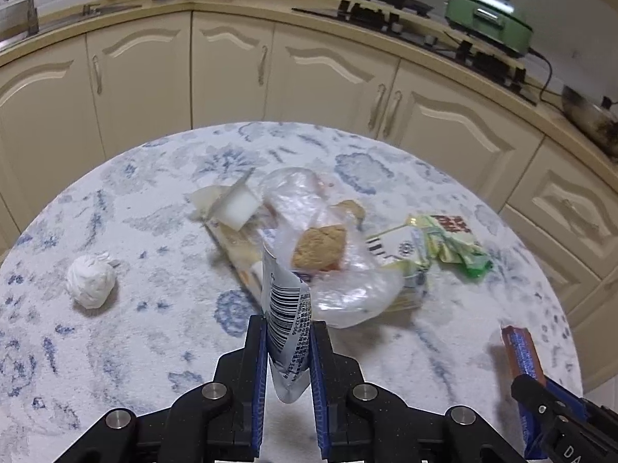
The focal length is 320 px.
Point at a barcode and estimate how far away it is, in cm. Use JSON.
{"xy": [286, 326], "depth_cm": 10.8}
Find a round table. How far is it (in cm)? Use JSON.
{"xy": [130, 352], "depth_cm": 19.1}
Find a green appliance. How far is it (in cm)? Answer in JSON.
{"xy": [490, 18], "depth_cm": 49.9}
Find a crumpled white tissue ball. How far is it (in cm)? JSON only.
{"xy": [91, 282], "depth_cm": 19.6}
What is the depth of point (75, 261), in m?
0.197
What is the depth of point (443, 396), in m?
0.200
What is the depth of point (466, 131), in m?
0.665
